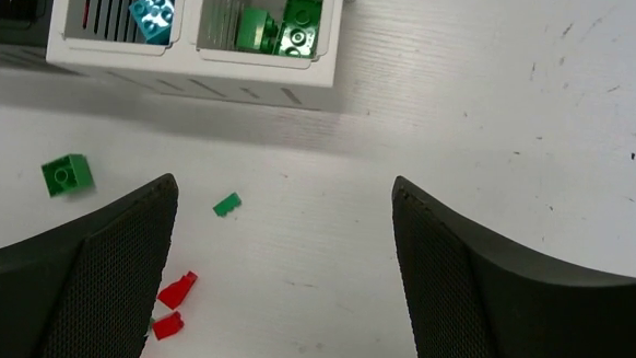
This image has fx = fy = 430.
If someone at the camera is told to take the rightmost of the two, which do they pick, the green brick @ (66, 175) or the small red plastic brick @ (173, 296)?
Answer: the small red plastic brick
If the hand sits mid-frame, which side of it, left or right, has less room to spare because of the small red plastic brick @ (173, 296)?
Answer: left
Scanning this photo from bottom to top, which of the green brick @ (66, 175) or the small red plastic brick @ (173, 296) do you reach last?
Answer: the green brick
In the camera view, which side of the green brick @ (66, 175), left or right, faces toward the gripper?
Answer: right
